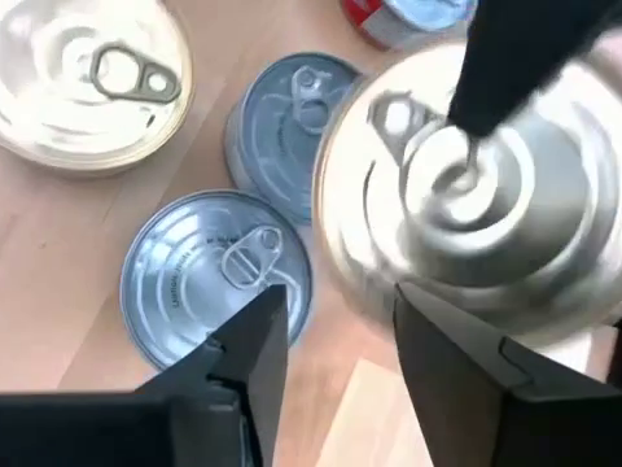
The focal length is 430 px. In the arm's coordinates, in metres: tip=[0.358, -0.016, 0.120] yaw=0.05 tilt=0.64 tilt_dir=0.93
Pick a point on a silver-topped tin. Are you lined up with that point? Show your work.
Silver-topped tin: pixel (13, 47)
Going straight down, the gripper lands at: (235, 296)
Error right in the image ≈ -0.089 m
Error up in the image ≈ 0.089 m
Image right, in the arm's axes = (cos(yaw), sin(yaw)) = (cos(0.05), sin(0.05)) = (0.999, 0.050)
Image up, in the arm's axes = (-sin(yaw), cos(yaw)) = (-0.050, 0.999)
Move = error right · image right + error up · image up = -0.089 · (0.999, 0.050) + 0.089 · (-0.050, 0.999) = (-0.093, 0.084) m
Goal = tip + move = (0.358, -0.016) + (-0.093, 0.084) = (0.265, 0.068) m
Distance to move = √((-0.093)² + 0.084²) = 0.125 m
Lined up (within 0.02 m)? 0.125 ≥ 0.02, so no
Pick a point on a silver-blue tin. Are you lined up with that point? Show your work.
Silver-blue tin: pixel (218, 248)
Going straight down, the gripper lands at: (235, 296)
Error right in the image ≈ -0.009 m
Error up in the image ≈ 0.021 m
Image right, in the arm's axes = (cos(yaw), sin(yaw)) = (cos(0.05), sin(0.05)) = (0.999, 0.050)
Image up, in the arm's axes = (-sin(yaw), cos(yaw)) = (-0.050, 0.999)
Move = error right · image right + error up · image up = -0.009 · (0.999, 0.050) + 0.021 · (-0.050, 0.999) = (-0.010, 0.021) m
Goal = tip + move = (0.358, -0.016) + (-0.010, 0.021) = (0.348, 0.005) m
Distance to move = √((-0.010)² + 0.021²) = 0.023 m
Lined up (within 0.02 m)? 0.023 ≥ 0.02, so no
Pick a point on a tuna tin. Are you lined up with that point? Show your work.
Tuna tin: pixel (399, 23)
Going straight down, the gripper lands at: (235, 296)
Error right in the image ≈ 0.094 m
Error up in the image ≈ 0.156 m
Image right, in the arm's axes = (cos(yaw), sin(yaw)) = (cos(0.05), sin(0.05)) = (0.999, 0.050)
Image up, in the arm's axes = (-sin(yaw), cos(yaw)) = (-0.050, 0.999)
Move = error right · image right + error up · image up = 0.094 · (0.999, 0.050) + 0.156 · (-0.050, 0.999) = (0.086, 0.161) m
Goal = tip + move = (0.358, -0.016) + (0.086, 0.161) = (0.444, 0.145) m
Distance to move = √(0.086² + 0.161²) = 0.183 m
Lined up (within 0.02 m)? 0.183 ≥ 0.02, so no
